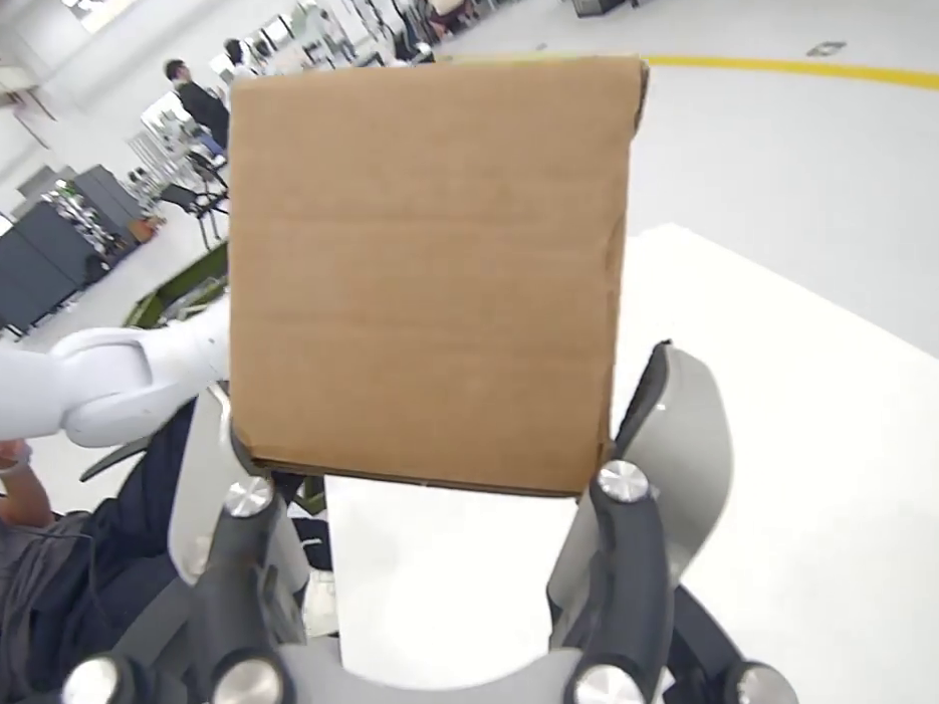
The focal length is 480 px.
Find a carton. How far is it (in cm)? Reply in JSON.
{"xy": [425, 280], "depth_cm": 9.2}
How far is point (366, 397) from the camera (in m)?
0.097
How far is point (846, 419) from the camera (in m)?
0.384
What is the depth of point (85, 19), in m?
5.656
